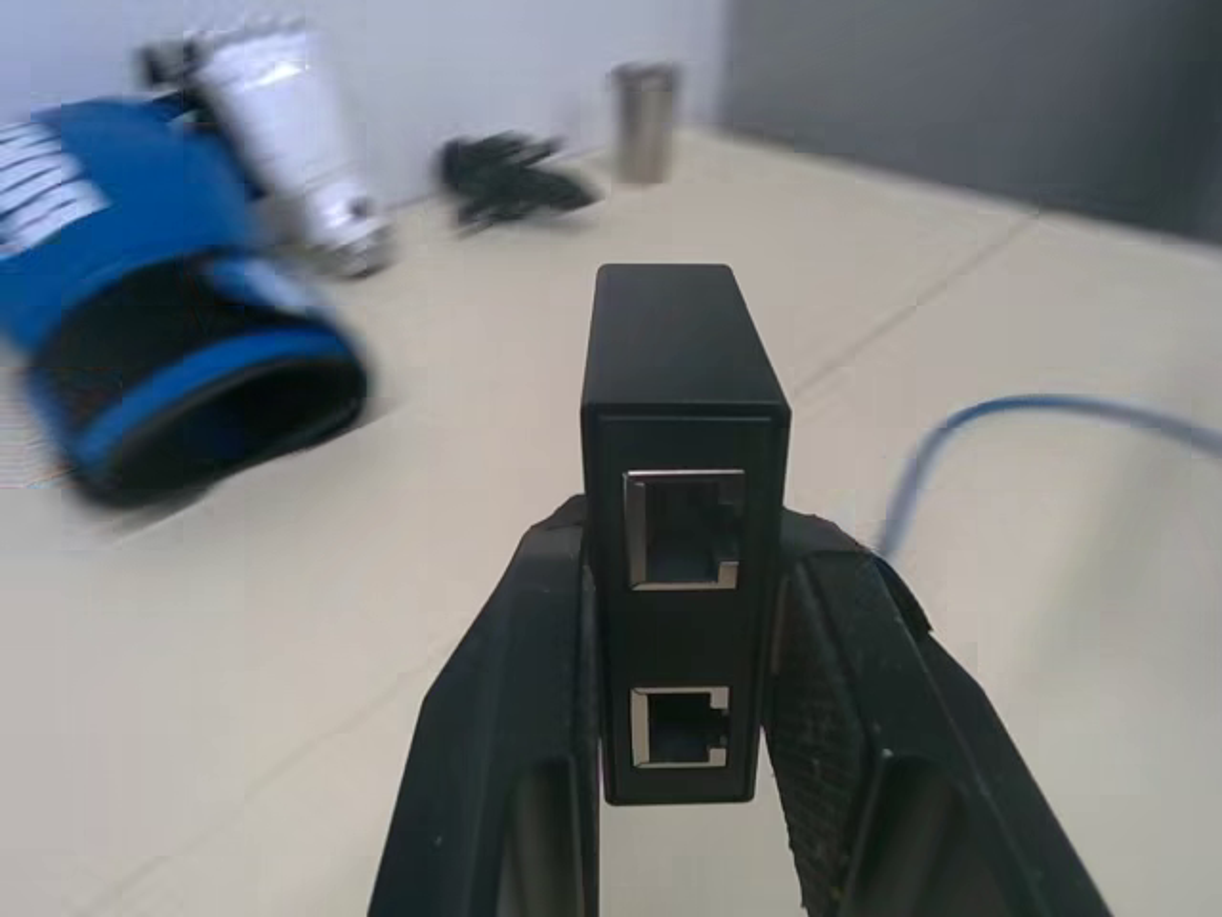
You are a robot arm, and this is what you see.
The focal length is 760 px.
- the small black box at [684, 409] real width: 0.019 metres
